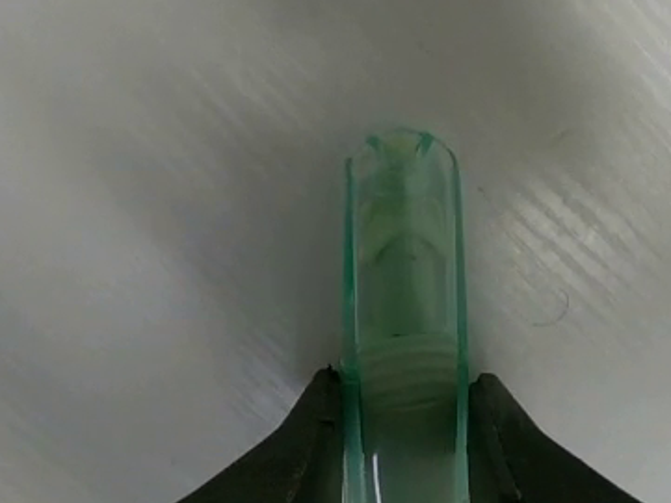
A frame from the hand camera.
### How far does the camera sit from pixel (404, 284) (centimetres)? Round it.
about 13 cm

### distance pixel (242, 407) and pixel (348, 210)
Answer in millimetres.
about 49 mm

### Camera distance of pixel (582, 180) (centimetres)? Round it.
about 13 cm

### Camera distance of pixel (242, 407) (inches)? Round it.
about 6 in

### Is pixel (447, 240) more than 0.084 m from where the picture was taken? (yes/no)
yes

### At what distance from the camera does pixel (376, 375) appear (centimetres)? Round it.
about 13 cm

